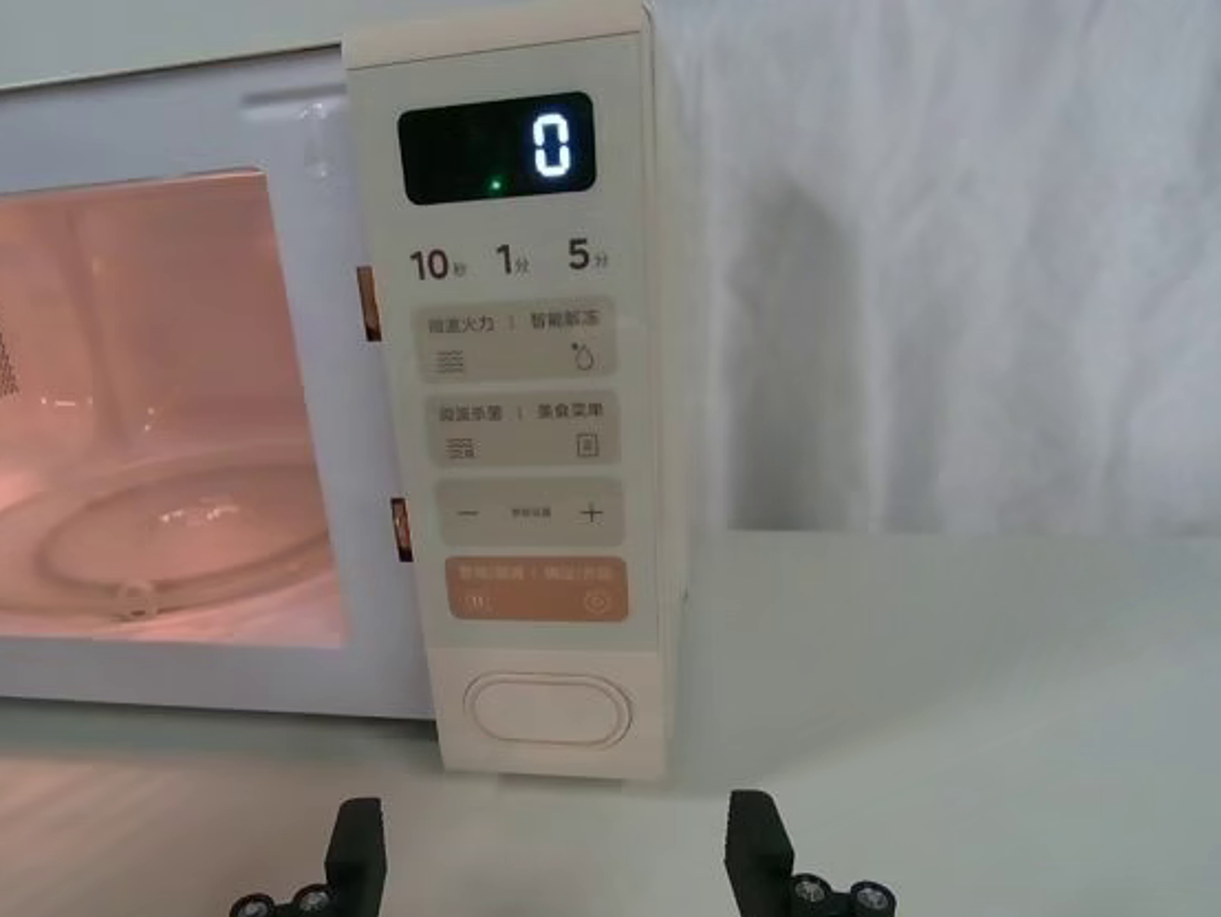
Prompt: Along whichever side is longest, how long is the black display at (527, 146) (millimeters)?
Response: 51 millimeters.

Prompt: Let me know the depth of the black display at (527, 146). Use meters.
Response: 0.226 meters.

